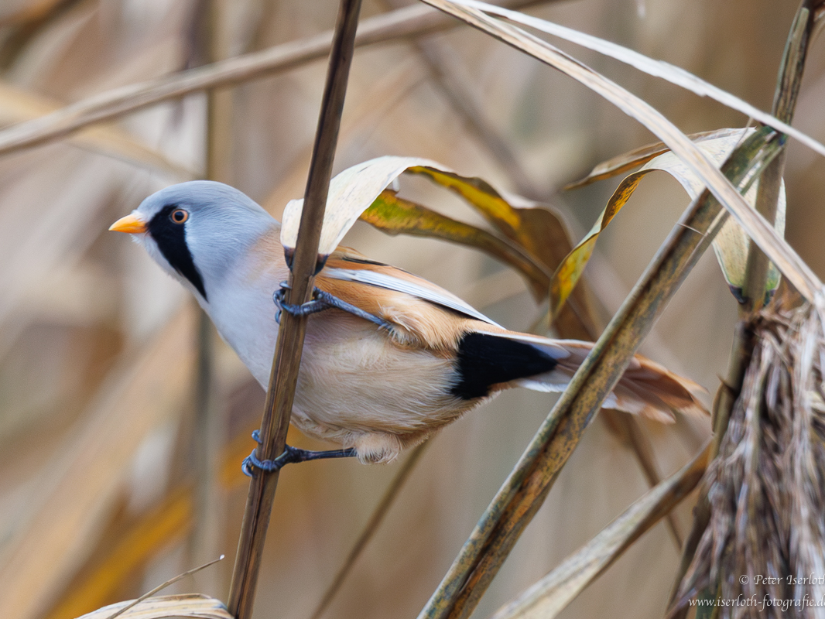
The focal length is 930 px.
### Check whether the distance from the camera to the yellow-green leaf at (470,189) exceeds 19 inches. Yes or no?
No.

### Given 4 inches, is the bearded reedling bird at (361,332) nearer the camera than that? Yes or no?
No.

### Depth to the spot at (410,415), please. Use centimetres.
The camera is 22.8 centimetres from the spot at (410,415).

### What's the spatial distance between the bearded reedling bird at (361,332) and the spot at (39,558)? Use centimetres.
Around 13.8 centimetres.

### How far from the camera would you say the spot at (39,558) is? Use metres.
0.290 metres, roughly.

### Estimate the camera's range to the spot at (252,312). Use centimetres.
The spot at (252,312) sits about 23.2 centimetres away.

